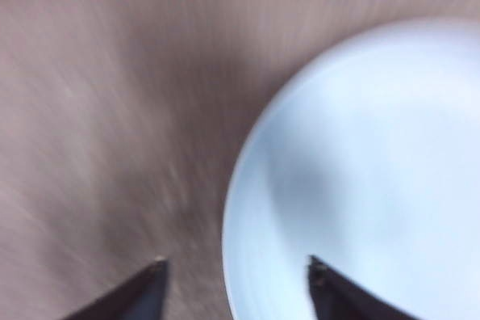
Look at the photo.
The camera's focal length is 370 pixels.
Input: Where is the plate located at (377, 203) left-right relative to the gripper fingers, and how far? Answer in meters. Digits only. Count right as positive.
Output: +0.077
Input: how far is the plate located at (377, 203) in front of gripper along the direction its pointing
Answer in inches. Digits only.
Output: 2.8
